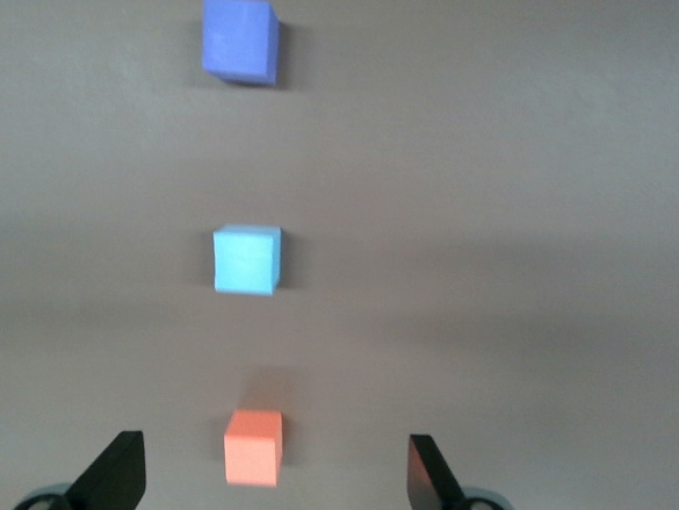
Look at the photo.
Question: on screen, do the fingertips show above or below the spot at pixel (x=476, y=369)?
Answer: In the photo, the fingertips are below the spot at pixel (x=476, y=369).

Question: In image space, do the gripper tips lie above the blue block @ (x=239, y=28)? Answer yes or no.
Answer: No.

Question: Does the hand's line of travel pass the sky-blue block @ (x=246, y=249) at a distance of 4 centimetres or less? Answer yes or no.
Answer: No.

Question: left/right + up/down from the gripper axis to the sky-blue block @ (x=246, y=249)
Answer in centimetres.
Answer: The gripper should go 5.1 centimetres to the left and 5.7 centimetres up.

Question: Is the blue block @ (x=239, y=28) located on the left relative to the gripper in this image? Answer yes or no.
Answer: Yes.

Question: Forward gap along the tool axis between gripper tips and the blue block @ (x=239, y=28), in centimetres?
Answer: 26.7 centimetres more.

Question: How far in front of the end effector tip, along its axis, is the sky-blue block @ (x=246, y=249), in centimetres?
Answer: 30.1 centimetres in the pointing direction.

